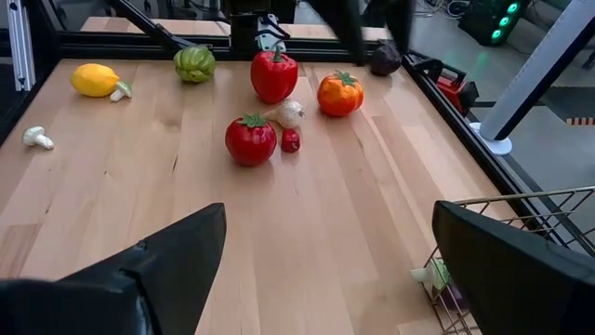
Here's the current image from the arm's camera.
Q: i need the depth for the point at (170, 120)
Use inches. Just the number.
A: 19.4
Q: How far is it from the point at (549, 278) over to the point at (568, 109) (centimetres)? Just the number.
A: 328.0
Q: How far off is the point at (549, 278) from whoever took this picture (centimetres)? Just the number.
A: 6.2
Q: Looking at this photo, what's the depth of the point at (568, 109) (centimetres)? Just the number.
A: 246.7
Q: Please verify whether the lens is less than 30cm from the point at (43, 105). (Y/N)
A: N
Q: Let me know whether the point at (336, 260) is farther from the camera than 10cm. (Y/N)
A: Y
